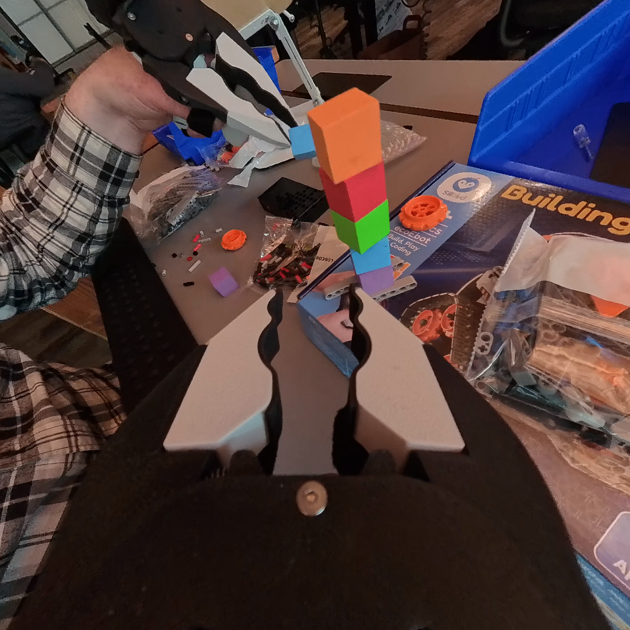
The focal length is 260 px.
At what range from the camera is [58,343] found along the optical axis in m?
1.699

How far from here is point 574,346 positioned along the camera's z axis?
132 mm

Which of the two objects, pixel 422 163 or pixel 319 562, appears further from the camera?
pixel 422 163

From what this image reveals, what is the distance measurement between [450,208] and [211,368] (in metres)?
0.253

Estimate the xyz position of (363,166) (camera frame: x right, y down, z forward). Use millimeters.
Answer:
(24, -72, 128)

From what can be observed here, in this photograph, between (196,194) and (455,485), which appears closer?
(455,485)

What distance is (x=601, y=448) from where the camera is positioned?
0.427 ft

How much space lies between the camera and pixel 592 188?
217mm

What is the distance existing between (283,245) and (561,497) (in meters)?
0.338

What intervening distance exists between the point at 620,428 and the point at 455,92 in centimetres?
55.3

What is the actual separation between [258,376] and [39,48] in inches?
292.31

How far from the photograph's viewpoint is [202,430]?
0.065 metres

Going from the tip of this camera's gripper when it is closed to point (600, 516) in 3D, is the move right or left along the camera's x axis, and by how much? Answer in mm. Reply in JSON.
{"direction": "right", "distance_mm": 129}

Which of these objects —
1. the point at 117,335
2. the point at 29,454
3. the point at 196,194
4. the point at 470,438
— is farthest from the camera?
the point at 196,194

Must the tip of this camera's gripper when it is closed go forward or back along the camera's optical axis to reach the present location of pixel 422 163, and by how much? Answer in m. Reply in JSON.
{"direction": "forward", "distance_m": 0.228}

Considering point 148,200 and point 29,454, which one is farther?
point 148,200

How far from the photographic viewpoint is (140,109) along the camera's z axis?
0.890 ft

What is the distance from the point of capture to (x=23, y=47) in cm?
347.1

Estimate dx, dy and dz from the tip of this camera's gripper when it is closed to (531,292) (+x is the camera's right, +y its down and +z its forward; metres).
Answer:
(0.125, 0.002, 0.000)

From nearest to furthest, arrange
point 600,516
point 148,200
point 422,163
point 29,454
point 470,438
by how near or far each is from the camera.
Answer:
point 470,438 → point 600,516 → point 29,454 → point 422,163 → point 148,200

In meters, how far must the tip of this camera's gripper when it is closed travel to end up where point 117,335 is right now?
0.336

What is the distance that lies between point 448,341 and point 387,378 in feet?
0.402

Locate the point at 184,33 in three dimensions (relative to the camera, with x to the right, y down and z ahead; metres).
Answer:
(-0.114, -0.245, 0.231)

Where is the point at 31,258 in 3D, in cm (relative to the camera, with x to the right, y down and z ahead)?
(-37.8, -7.6, 35.3)

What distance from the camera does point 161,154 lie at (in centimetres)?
73.6

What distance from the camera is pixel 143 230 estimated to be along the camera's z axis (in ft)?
1.672

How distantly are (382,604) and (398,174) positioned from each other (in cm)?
43.9
